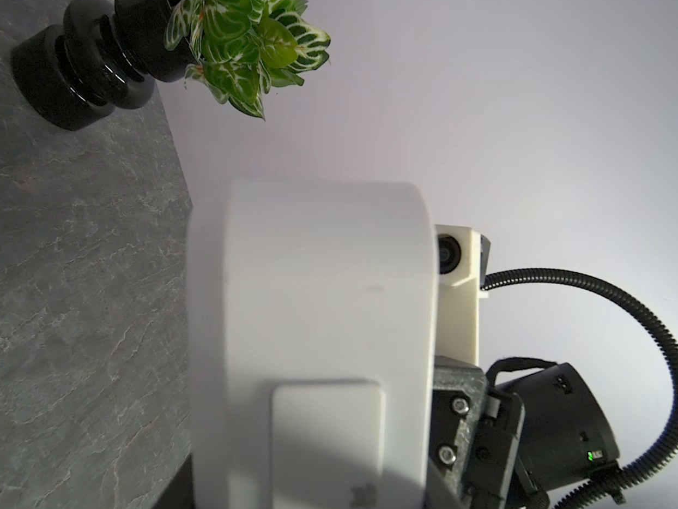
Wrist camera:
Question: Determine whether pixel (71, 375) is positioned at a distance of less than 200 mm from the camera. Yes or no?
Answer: no

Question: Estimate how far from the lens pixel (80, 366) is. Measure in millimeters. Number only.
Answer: 324

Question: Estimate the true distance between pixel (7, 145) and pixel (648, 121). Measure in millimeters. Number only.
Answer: 837

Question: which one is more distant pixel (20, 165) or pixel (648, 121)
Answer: pixel (648, 121)

